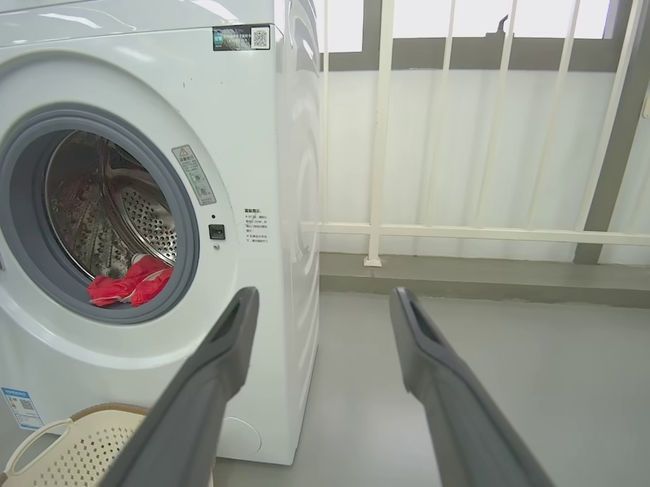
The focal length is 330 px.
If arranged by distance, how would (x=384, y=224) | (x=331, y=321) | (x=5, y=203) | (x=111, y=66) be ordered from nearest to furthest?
(x=111, y=66)
(x=5, y=203)
(x=331, y=321)
(x=384, y=224)

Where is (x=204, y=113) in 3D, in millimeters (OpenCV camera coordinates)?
(-145, -156, 389)

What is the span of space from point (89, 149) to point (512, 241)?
4.759 ft

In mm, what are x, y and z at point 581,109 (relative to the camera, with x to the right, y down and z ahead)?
(908, -476, 1169)

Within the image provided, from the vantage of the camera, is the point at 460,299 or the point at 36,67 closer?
the point at 36,67

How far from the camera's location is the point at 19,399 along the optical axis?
1.944 feet

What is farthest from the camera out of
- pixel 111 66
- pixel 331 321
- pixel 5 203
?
pixel 331 321

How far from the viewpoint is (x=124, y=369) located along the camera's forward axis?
0.535 meters

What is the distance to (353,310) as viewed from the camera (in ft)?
3.677

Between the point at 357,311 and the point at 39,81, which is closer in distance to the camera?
the point at 39,81

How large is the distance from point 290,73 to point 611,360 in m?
1.084

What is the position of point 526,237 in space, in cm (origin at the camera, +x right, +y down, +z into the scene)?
(76.0, -2.4, 126.9)

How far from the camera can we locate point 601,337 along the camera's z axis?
3.242 feet

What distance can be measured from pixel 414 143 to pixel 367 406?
91.1 centimetres

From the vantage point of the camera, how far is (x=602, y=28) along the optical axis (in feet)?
3.544

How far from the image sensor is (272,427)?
0.543 m

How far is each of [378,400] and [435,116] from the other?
96.4cm

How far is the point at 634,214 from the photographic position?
1.200 meters

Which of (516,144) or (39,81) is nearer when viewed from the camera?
(39,81)

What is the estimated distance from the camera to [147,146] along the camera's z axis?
1.397 feet

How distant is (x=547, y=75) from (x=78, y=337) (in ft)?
4.994

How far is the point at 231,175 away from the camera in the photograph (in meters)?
0.411

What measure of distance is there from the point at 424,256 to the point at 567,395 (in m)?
0.700
